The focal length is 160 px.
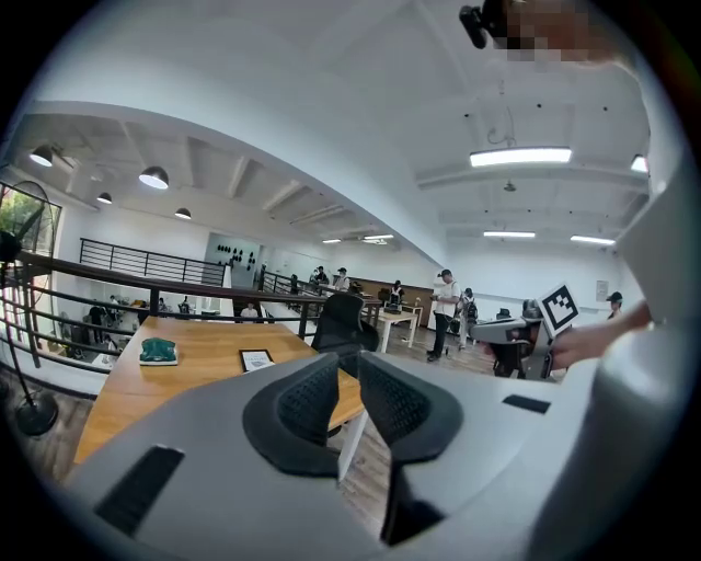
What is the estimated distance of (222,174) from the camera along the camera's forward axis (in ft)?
12.034

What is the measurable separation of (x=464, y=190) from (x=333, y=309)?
3758 millimetres

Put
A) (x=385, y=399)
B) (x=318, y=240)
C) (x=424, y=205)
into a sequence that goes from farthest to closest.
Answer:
(x=318, y=240), (x=424, y=205), (x=385, y=399)

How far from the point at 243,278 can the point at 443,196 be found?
7342mm

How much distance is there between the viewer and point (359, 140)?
1906mm

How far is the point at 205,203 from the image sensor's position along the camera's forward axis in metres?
4.407

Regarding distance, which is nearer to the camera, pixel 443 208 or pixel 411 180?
pixel 411 180

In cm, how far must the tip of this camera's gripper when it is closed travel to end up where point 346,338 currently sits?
86.0

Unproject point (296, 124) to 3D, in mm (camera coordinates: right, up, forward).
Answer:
(-505, 1489, 1278)

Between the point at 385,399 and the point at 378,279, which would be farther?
the point at 378,279

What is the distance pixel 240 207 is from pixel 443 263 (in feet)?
23.729

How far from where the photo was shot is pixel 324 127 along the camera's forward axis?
59.32 inches

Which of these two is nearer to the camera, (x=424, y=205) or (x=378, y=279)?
(x=424, y=205)

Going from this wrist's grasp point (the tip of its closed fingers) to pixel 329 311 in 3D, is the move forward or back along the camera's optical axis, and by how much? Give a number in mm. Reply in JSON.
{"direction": "forward", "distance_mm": 935}

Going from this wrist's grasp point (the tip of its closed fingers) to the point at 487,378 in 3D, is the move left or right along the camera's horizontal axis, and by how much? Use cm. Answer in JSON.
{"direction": "right", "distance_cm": 5.7}

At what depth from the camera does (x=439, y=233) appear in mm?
4285

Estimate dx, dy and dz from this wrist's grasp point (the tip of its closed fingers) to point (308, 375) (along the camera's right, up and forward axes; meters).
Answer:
(-0.028, 0.001, -0.033)

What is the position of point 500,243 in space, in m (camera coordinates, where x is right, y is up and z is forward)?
(4.712, 0.918, 3.992)

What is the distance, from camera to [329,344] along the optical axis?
970 mm

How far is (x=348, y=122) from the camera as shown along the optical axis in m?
1.732

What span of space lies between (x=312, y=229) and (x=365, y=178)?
194.03 inches

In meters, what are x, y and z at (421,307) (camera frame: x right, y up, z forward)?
(2.413, -1.103, 5.070)

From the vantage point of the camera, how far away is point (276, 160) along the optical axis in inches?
49.27

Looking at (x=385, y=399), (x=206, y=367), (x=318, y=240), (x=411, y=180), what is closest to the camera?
(x=385, y=399)

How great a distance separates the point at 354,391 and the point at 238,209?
6.825 m

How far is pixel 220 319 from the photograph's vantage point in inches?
42.12

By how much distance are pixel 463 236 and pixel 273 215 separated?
6936 millimetres
